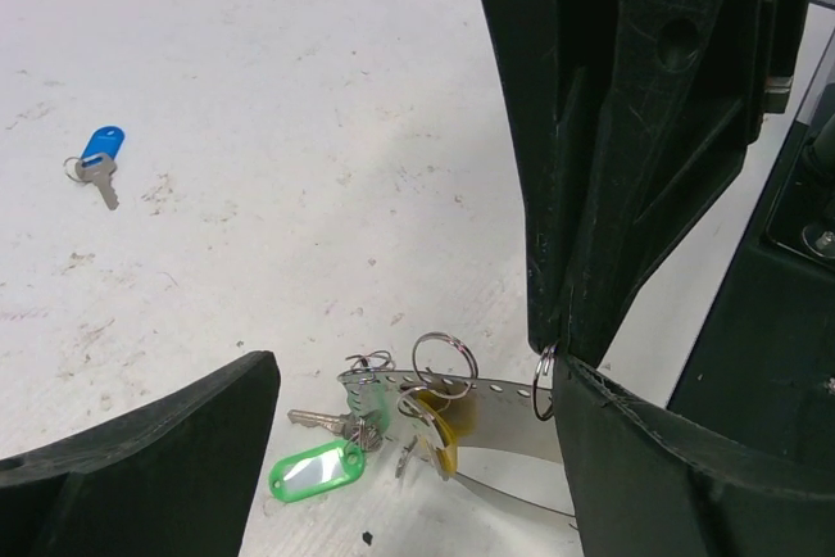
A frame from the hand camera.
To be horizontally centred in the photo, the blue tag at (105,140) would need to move right.
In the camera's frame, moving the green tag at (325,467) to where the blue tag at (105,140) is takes 184 mm to the left, 203 mm up and 118 mm forward.
